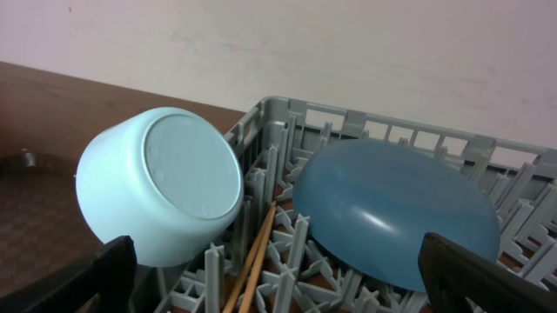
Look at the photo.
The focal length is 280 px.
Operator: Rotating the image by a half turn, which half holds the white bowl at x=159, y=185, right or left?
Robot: right
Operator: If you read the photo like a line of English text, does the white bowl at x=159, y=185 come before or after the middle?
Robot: before
